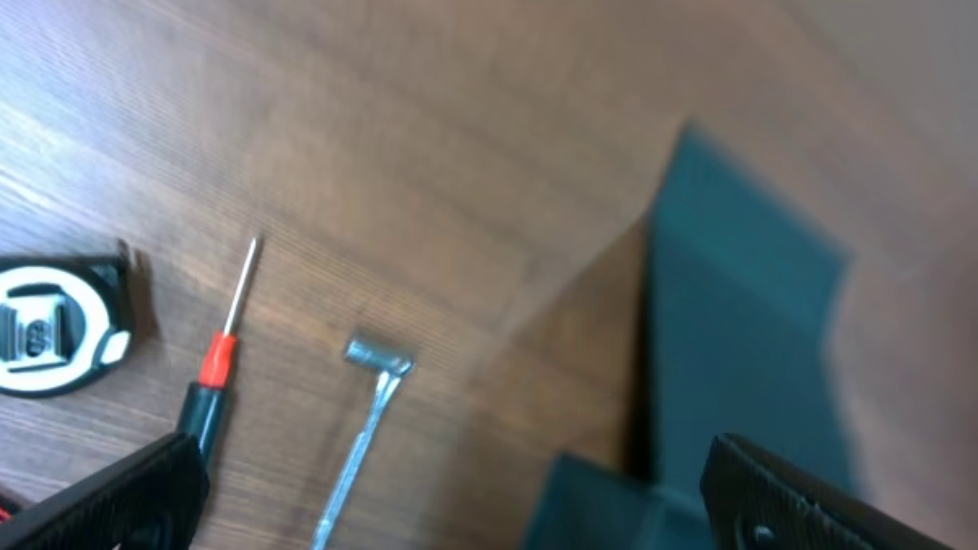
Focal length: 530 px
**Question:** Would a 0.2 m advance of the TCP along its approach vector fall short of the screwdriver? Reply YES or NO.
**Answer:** NO.

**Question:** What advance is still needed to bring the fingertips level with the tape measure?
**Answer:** Close to 0.095 m.

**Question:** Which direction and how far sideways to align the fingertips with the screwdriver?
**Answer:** Probably 0.108 m left.

